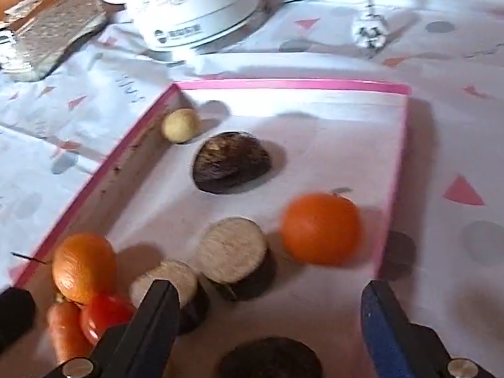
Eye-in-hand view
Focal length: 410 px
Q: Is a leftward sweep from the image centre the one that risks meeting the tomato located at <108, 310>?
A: yes
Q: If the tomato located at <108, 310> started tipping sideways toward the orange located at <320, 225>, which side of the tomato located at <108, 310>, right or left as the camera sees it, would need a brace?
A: right
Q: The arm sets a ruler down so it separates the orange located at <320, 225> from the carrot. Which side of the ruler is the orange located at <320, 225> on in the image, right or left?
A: right
